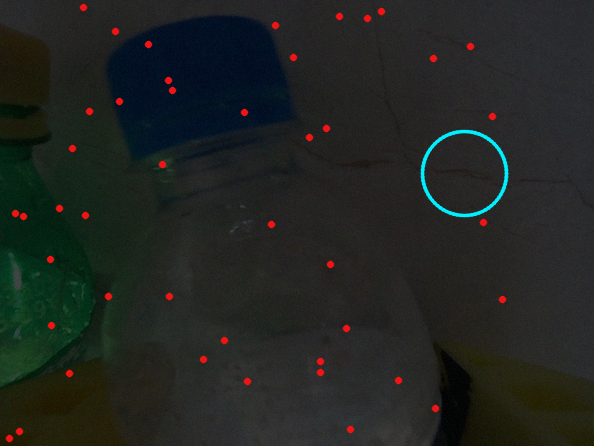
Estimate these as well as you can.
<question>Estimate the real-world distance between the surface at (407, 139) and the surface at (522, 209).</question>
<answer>It's about 3.1 centimeters.</answer>
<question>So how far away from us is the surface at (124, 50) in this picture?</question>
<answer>Maybe 6.5 centimeters.</answer>
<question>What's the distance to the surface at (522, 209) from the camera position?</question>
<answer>Estimated at 8.5 centimeters.</answer>
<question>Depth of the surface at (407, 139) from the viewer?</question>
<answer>I'd say 8.5 centimeters.</answer>
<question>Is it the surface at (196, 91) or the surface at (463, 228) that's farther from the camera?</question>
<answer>My answer is the surface at (463, 228).</answer>
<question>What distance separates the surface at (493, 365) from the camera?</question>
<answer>Around 7.5 centimeters.</answer>
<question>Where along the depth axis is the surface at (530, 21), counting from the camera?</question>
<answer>Estimated at 7.4 centimeters.</answer>
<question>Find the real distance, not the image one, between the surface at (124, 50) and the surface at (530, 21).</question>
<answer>Just about 8.0 centimeters.</answer>
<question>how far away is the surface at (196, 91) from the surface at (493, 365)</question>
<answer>Roughly 8.0 centimeters in a straight line.</answer>
